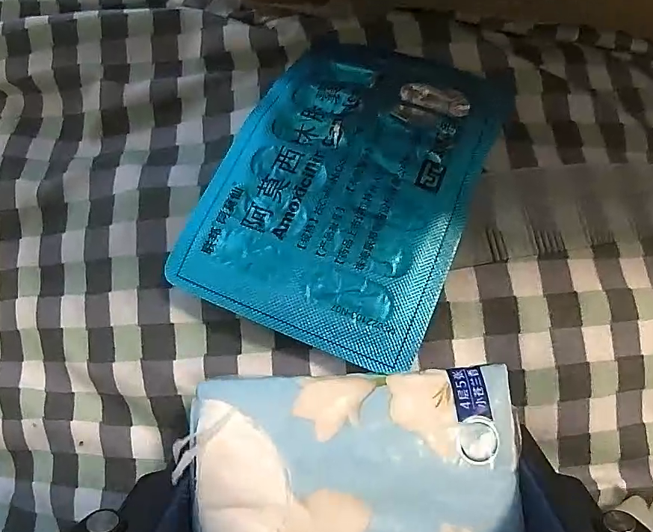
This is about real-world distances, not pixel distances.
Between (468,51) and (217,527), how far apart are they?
0.15m

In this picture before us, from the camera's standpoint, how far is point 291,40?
14.1 cm

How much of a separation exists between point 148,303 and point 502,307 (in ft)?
0.30

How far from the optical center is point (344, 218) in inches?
4.55

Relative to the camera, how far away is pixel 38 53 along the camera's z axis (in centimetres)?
12.7

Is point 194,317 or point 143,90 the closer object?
point 194,317

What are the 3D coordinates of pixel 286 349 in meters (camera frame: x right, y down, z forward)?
(-0.010, 0.020, 0.111)

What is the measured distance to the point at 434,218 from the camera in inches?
4.51

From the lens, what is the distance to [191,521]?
0.09 m

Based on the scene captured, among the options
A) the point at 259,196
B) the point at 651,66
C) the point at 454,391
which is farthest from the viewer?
the point at 651,66

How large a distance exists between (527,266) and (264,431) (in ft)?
0.26

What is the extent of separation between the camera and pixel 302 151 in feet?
0.40

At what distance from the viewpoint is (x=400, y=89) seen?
0.432 feet

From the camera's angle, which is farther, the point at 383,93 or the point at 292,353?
the point at 383,93

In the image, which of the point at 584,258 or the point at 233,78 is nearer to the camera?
the point at 584,258

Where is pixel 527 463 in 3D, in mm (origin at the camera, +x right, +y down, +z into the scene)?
(45, 44, 89)

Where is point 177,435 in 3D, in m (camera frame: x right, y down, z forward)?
(-0.038, 0.041, 0.106)

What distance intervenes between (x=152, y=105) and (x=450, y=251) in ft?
0.35

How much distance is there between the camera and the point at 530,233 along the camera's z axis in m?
0.12

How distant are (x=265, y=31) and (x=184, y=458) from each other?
13.1cm

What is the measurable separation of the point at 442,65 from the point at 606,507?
0.14 meters

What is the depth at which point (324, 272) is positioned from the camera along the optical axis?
0.11 metres

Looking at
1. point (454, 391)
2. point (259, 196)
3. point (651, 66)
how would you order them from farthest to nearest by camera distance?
point (651, 66)
point (259, 196)
point (454, 391)
